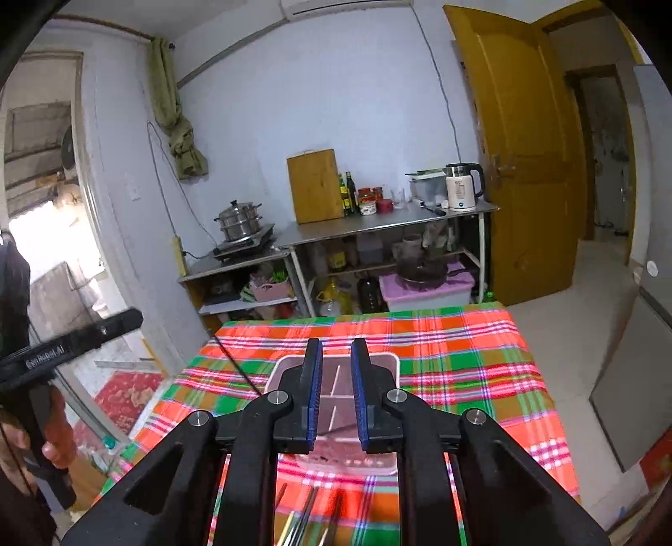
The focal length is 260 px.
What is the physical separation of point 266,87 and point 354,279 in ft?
4.788

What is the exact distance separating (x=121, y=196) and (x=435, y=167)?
6.100 ft

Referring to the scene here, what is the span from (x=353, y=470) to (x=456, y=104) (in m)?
1.874

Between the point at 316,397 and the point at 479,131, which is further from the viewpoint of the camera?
the point at 479,131

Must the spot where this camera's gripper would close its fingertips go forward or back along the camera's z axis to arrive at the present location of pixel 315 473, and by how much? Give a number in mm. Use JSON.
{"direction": "forward", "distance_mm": 154}

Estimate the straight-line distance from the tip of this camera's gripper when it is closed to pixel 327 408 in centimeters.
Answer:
17.5

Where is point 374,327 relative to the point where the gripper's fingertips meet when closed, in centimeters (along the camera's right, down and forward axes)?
(8.9, 6.4, 43.0)

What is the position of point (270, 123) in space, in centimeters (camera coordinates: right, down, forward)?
(-41.1, -102.9, 141.5)

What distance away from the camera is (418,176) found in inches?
50.74

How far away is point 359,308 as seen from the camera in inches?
73.92

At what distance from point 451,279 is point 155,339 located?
1.741 meters

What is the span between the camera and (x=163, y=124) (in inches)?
46.02

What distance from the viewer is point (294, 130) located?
143.5cm

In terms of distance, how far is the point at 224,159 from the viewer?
1.521 metres

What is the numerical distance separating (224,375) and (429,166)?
1595mm

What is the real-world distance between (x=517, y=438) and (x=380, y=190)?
1.525 meters

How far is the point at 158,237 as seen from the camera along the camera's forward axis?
4.007 feet

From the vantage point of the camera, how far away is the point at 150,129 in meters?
1.076

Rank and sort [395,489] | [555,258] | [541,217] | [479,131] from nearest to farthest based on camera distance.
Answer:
1. [395,489]
2. [479,131]
3. [541,217]
4. [555,258]

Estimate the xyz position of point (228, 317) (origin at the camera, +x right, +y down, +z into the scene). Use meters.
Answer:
(-0.729, 0.248, 1.676)

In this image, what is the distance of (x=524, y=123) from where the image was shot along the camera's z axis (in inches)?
37.44

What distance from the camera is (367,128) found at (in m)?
1.398

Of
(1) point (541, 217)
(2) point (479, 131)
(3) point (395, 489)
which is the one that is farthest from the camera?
(1) point (541, 217)

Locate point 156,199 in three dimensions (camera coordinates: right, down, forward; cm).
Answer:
(-104.4, -48.2, 119.7)

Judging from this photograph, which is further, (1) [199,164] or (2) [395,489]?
(1) [199,164]

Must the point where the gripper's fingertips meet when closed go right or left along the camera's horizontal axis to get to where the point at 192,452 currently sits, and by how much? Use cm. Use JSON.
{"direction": "left", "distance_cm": 3.9}

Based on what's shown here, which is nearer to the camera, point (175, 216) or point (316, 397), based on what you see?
point (316, 397)
